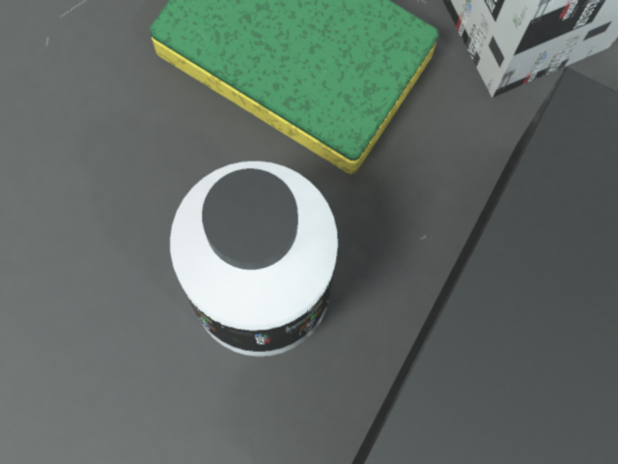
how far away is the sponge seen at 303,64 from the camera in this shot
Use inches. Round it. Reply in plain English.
19 inches or so.
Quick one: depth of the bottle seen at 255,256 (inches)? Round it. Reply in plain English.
14 inches or so.
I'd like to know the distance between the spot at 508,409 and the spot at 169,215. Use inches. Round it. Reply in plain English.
I'd say 7 inches.
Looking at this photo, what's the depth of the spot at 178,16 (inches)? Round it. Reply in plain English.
It's 19 inches away.
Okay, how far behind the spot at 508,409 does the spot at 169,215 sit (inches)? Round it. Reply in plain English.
The gap is 4 inches.
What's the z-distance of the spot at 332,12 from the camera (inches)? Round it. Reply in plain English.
19 inches from the camera.
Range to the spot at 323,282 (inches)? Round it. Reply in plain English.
Somewhere near 16 inches.
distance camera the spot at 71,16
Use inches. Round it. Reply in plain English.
Maybe 20 inches.
